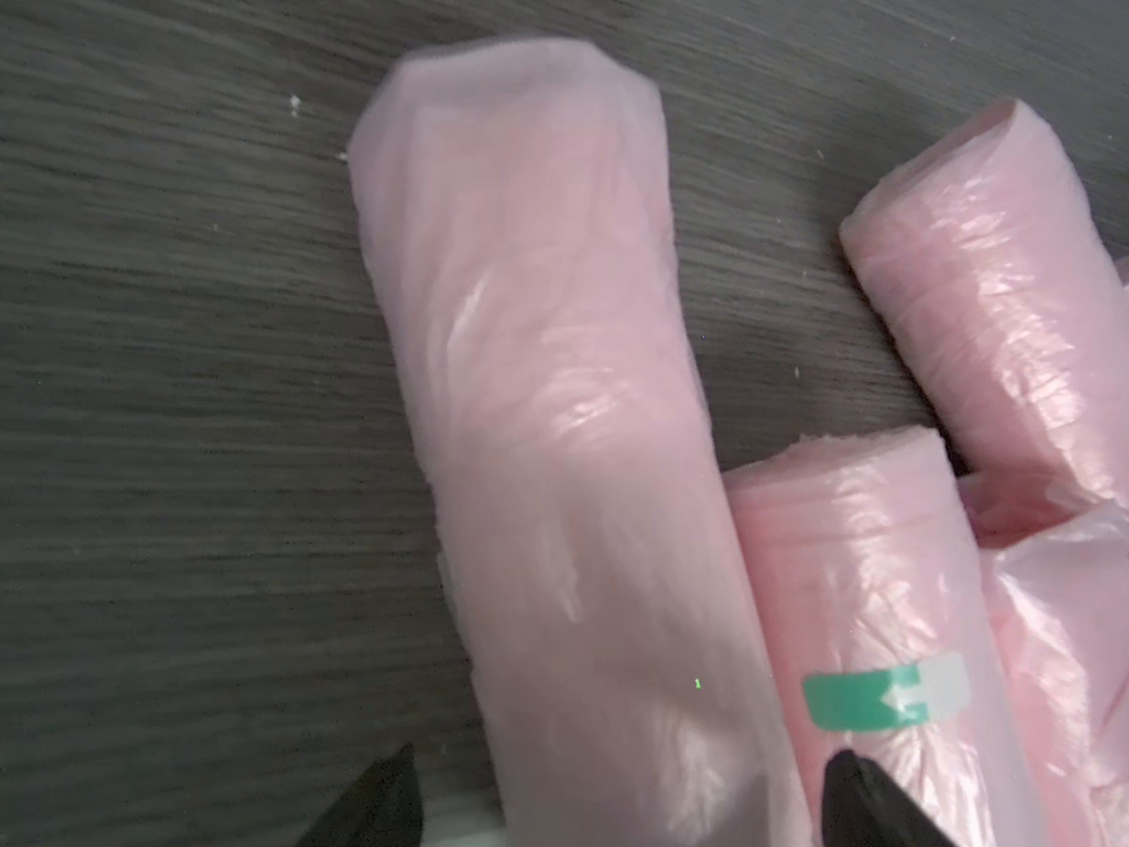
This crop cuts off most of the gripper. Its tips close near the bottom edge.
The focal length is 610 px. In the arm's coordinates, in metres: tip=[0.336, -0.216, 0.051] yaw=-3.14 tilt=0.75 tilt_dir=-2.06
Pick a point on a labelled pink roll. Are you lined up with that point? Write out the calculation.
Labelled pink roll: pixel (511, 140)
Where the gripper would land if lowered straight down: (610, 797)
Gap right in the picture ≈ -0.022 m
Gap up in the picture ≈ 0.089 m
Picture right, in the arm's axes = (cos(yaw), sin(yaw)) = (cos(-3.14), sin(-3.14)) = (-1.000, -0.002)
Picture up, in the arm's axes = (-sin(yaw), cos(yaw)) = (0.002, -1.000)
Move = gap right * picture right + gap up * picture up = -0.022 * (-1.000, -0.002) + 0.089 * (0.002, -1.000) = (0.022, -0.089) m
Goal = tip + move = (0.336, -0.216) + (0.022, -0.089) = (0.358, -0.305) m
Length of the move = sqrt(0.022^2 + (-0.089)^2) = 0.092 m
Lined up (within 0.02 m)? 0.092 >= 0.02, so no
